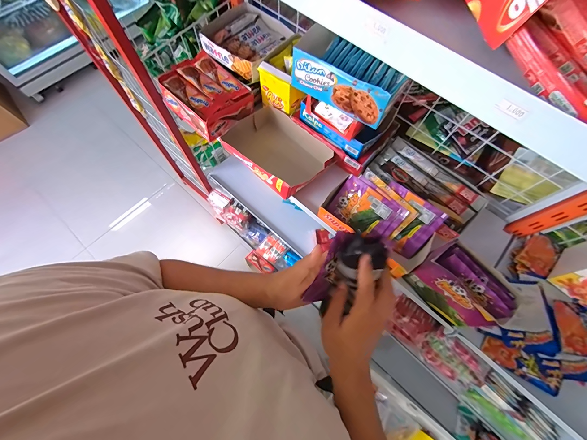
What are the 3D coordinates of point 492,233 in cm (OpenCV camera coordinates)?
(45.6, 3.0, 59.8)

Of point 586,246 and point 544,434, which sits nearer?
point 586,246

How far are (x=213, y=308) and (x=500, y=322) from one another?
0.424 meters

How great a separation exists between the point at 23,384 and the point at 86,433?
0.047m

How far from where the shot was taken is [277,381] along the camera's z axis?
0.259 metres

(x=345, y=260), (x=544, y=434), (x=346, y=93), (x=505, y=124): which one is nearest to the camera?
(x=505, y=124)

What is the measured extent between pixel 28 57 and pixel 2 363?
97.27 inches

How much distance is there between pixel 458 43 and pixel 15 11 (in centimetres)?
256.2

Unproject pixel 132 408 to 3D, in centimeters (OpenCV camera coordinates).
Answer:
(-10.9, 12.8, 17.6)

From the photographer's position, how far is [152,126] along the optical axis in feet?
3.739

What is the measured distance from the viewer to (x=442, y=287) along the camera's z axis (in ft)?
1.480

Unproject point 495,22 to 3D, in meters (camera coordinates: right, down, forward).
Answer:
(0.141, -0.138, 0.182)

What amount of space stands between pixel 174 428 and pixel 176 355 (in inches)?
2.05

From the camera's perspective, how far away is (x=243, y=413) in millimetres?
218

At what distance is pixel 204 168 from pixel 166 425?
106.5 centimetres

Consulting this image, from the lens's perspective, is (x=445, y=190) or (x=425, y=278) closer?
(x=425, y=278)

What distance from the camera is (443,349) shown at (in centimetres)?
75.5

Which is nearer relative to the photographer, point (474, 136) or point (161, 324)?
point (161, 324)

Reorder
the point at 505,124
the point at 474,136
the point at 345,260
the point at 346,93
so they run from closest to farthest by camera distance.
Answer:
the point at 505,124 < the point at 345,260 < the point at 346,93 < the point at 474,136

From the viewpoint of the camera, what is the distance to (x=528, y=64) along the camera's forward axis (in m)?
0.176

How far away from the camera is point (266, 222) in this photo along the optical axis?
1.238 m

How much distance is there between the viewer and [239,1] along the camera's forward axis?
65.6 centimetres

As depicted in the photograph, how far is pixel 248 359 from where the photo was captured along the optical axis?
10.24 inches
